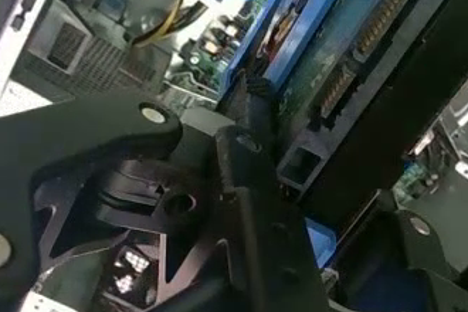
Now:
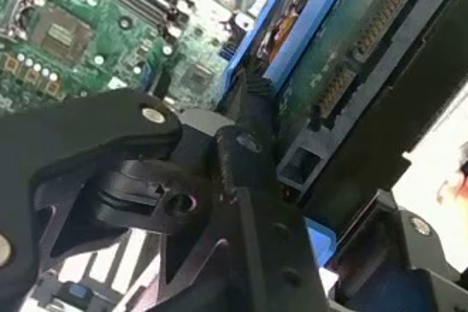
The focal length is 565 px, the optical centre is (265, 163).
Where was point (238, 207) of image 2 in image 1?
on the gripper
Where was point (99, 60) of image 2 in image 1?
hidden
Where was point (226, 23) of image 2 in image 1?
hidden
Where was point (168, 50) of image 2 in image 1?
hidden
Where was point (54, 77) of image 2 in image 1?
hidden
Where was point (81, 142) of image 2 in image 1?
on the gripper
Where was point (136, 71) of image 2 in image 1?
hidden
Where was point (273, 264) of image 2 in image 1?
on the gripper
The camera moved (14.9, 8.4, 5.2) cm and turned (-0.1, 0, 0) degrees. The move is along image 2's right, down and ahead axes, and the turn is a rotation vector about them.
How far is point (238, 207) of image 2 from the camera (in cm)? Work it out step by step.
Same point in image 1: it moves with the camera, so can't triangulate
Depth ≈ 9.0 cm
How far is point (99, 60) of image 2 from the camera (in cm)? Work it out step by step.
Same point in image 1: hidden, so can't triangulate
Depth ≈ 45.6 cm
